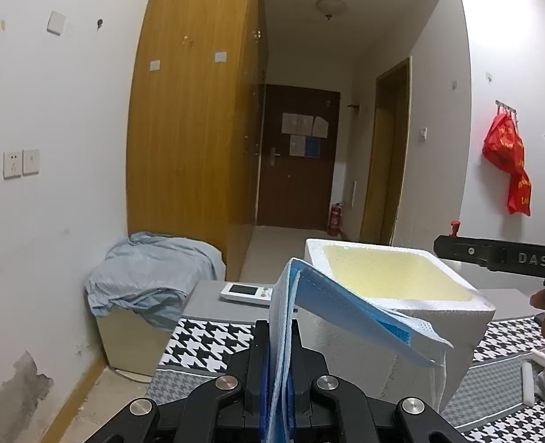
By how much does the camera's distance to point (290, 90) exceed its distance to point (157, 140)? 2.31 metres
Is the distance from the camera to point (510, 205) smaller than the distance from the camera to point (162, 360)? no
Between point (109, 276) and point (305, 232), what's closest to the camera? point (109, 276)
